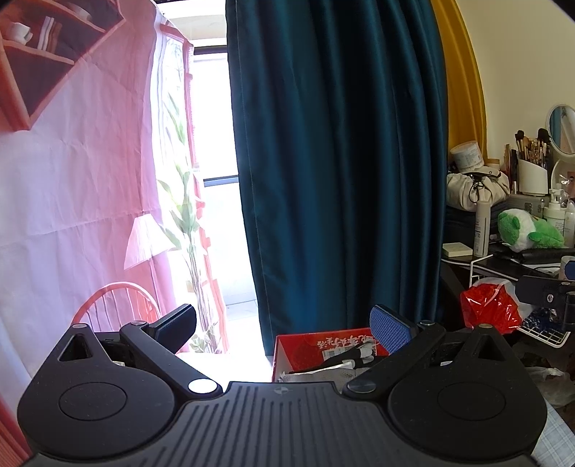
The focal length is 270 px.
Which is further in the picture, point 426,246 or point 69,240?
point 426,246

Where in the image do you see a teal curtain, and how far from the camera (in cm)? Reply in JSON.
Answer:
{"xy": [338, 161], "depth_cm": 66.4}

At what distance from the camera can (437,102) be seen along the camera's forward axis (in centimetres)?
55.7

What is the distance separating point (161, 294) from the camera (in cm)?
68.6

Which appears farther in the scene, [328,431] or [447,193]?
[447,193]

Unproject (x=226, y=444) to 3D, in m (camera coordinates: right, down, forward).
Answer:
(-0.012, 0.041, 0.039)

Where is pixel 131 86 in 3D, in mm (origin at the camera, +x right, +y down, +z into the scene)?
(-421, -406, 558)

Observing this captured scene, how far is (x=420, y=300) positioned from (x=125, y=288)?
766mm

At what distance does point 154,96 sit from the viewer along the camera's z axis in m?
0.67

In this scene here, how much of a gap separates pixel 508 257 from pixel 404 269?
0.972 feet

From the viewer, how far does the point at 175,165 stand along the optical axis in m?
0.80

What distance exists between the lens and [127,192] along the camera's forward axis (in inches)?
22.65

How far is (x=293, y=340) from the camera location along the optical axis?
574mm

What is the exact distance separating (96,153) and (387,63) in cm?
74.7

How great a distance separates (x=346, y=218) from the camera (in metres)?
0.68

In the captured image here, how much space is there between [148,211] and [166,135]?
0.27 m

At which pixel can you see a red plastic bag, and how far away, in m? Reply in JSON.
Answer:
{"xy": [493, 306], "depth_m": 0.441}

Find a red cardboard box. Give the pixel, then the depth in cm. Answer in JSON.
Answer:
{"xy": [323, 351], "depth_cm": 57.2}

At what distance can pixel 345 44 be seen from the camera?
0.60 m
